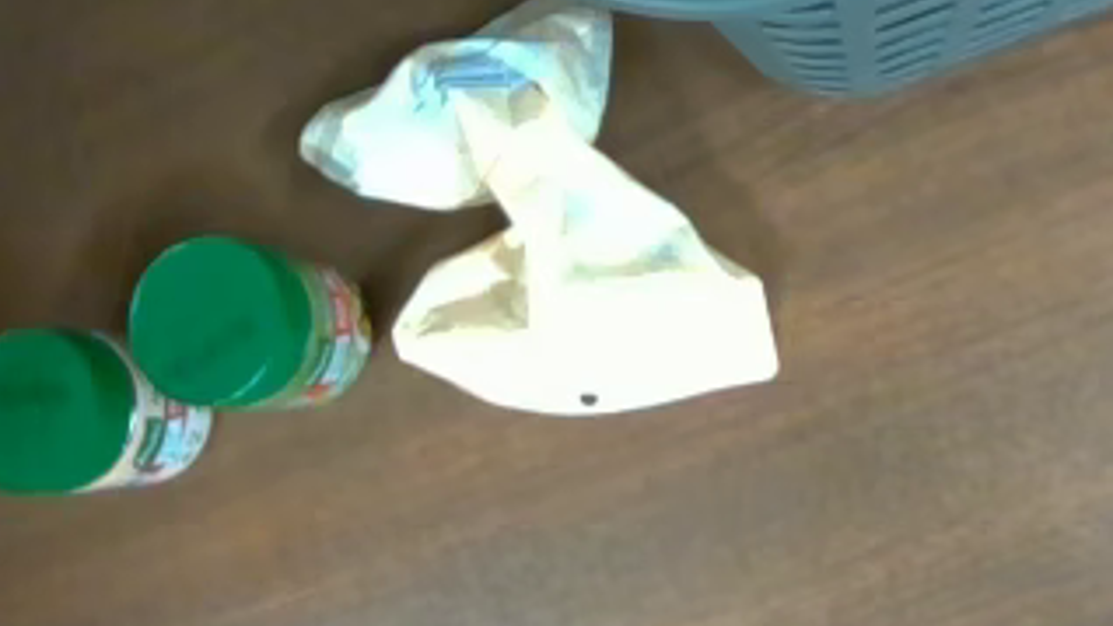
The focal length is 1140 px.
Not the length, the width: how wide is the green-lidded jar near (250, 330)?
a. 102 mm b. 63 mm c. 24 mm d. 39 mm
b
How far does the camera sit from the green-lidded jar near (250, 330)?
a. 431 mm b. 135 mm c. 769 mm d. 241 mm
a
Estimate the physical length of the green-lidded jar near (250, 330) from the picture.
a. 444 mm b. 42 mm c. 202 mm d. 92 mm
d
